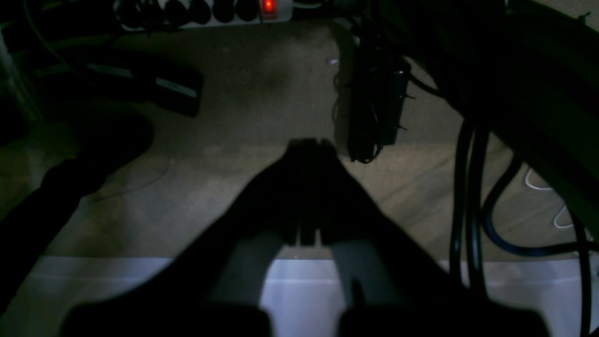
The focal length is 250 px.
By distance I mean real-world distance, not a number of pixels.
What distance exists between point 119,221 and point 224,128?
587 mm

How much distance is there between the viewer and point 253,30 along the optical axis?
52.8cm

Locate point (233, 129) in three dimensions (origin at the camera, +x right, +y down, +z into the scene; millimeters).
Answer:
(-188, -111, 674)

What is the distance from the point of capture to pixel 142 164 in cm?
74.8

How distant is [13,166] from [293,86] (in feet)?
2.930

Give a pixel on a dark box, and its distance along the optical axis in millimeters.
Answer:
[376, 108], 566 millimeters

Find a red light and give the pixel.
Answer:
[267,7]

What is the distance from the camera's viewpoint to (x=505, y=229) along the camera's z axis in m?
0.942

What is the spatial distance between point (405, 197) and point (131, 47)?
2.775ft

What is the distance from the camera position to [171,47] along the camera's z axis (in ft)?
1.809

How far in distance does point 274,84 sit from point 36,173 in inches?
31.77

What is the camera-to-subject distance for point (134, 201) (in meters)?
0.844

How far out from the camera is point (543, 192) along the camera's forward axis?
82.6 cm

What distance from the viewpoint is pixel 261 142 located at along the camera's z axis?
697 millimetres

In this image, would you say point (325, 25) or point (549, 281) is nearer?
point (325, 25)

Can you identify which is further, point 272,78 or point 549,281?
point 549,281

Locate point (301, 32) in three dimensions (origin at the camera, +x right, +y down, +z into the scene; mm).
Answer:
(-6, -288, 528)

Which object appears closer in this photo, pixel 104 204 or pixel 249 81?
pixel 249 81

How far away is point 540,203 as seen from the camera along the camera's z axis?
2.806 ft
